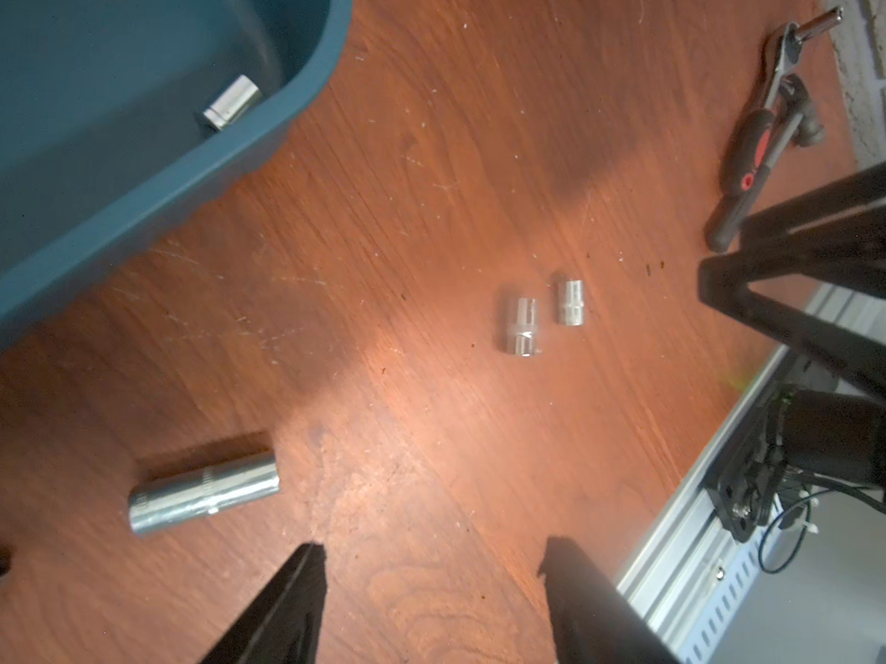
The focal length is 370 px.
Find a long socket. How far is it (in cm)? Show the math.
Position in the image: (202, 491)
Endpoints: (196, 471), (209, 514)
Span in pixels = sqrt((209 - 196)**2 + (514 - 471)**2) = 45 px
Actual span ~ 1.6 cm
Depth = focal length * actual span / span in pixels = 370 * 1.6 / 45 = 13.2 cm
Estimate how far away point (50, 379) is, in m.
0.127
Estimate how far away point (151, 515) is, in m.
0.128
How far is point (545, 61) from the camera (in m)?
0.210
